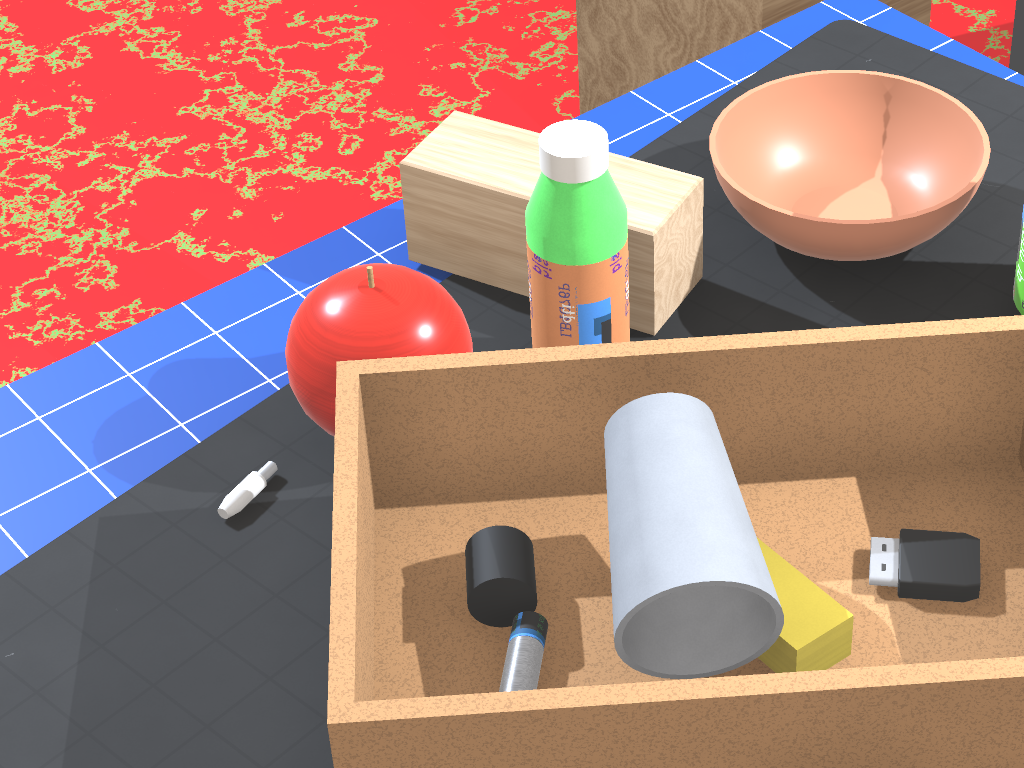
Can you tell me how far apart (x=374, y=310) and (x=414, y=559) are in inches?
4.26

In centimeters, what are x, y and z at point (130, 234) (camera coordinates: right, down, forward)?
(-45.2, -17.7, 256.5)

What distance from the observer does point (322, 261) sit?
109.1cm

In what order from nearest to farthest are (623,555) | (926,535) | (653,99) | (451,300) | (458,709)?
(458,709) < (623,555) < (926,535) < (451,300) < (653,99)

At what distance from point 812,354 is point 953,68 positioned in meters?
0.36

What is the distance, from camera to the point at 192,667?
0.88 metres

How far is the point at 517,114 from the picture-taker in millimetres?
2725

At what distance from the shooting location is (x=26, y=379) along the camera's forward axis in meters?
1.03

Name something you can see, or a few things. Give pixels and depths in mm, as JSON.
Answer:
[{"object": "bottle", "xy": [577, 241], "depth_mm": 939}, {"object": "plug", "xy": [927, 565], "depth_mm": 882}]

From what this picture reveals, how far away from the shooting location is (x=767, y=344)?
0.90 metres

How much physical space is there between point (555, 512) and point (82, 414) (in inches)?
9.25

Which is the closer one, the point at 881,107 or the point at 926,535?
the point at 926,535

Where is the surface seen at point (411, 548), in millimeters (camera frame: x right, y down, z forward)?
(-43, 70, 920)

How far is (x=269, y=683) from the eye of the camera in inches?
34.17

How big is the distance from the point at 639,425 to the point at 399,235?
28.5 centimetres

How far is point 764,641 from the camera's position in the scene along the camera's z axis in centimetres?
83.2

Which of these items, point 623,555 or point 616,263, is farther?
point 616,263

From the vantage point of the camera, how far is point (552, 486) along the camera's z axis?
94.2 cm
